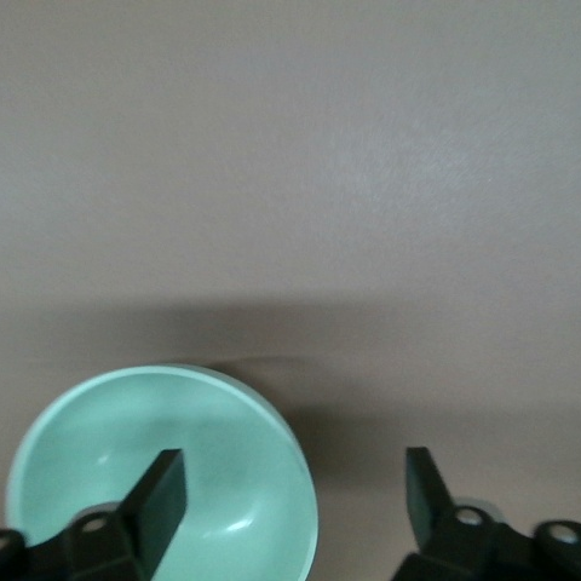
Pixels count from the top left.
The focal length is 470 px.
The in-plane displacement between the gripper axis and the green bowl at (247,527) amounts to 3.0 cm left and 7.1 cm down.
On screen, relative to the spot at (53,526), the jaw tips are higher.
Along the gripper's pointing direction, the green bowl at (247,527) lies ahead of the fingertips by 7.0 cm.
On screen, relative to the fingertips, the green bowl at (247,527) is lower.
